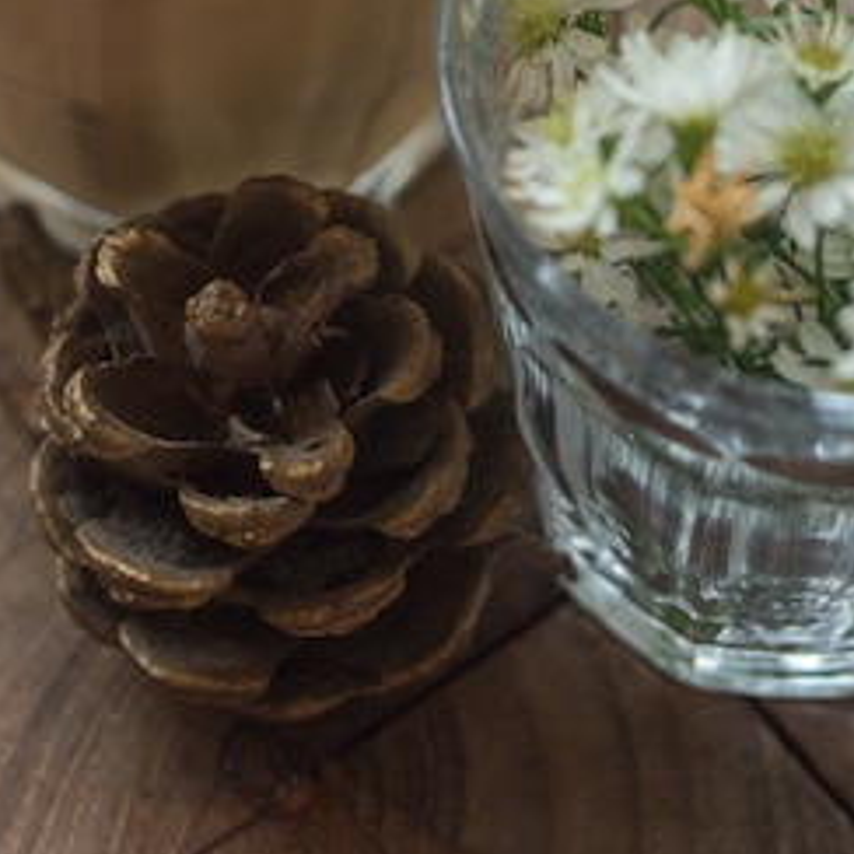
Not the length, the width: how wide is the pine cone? 1.8 in
